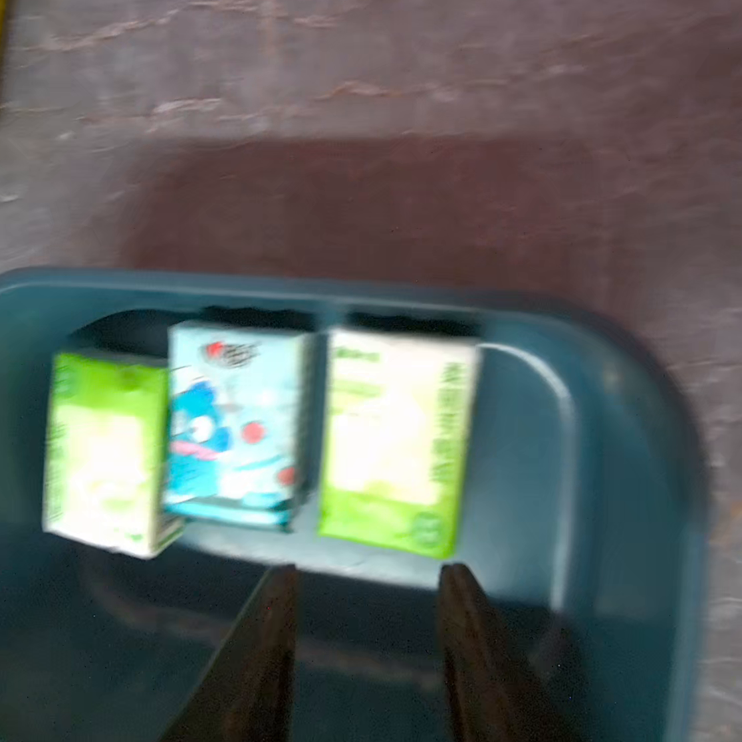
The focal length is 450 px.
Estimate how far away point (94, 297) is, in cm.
17.0
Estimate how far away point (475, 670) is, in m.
0.066
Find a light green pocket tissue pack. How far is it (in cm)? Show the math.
Location: (401, 381)
Edges: (388, 546), (405, 334)
Span in the image = sqrt((405 - 388)^2 + (546 - 334)^2) = 213 px
Real span: about 7.1 cm
Depth = focal length * real span / span in the image = 450 * 7.1 / 213 = 15.0 cm
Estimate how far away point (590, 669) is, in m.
0.165
